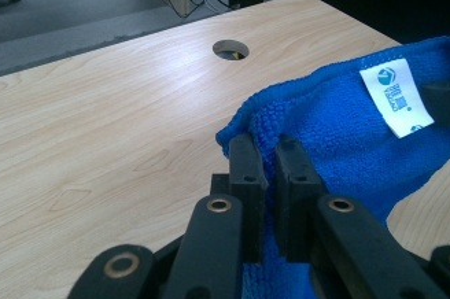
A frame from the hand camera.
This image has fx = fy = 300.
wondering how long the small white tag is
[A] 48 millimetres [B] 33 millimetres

B

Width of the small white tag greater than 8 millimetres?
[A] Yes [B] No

A

